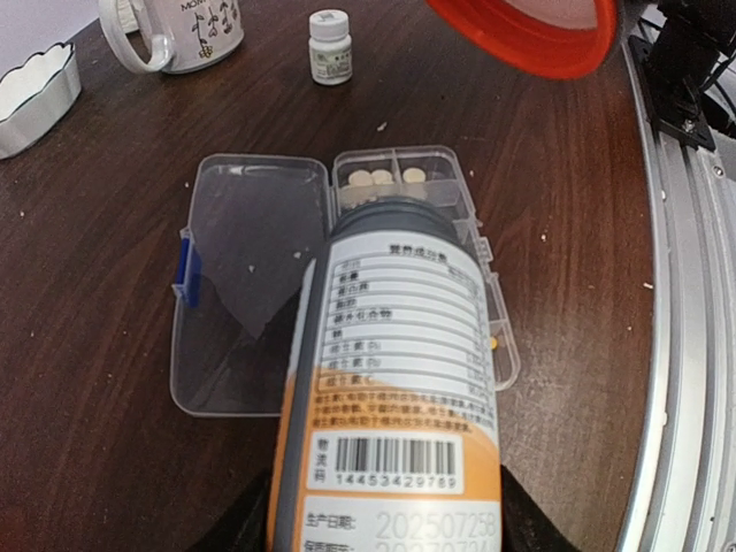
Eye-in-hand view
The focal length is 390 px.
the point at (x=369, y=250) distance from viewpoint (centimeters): 8.8
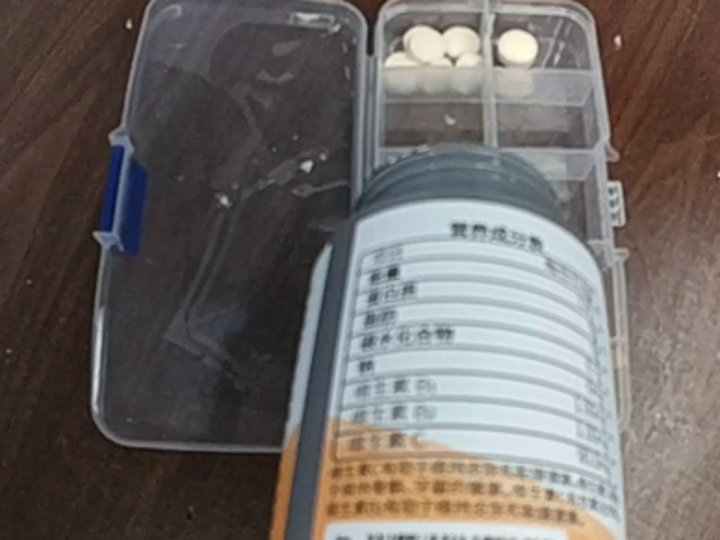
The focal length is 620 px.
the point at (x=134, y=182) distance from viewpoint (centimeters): 16.2
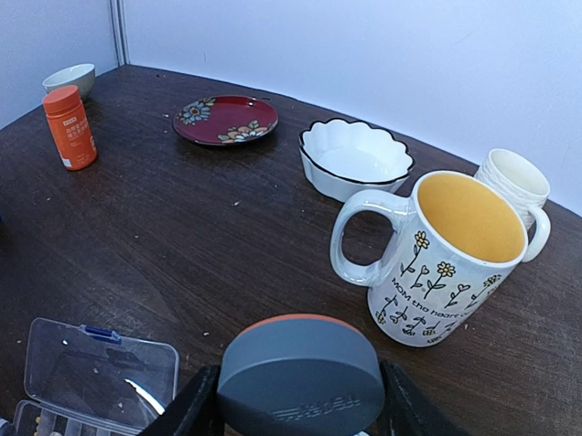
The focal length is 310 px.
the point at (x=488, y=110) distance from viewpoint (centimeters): 41.4
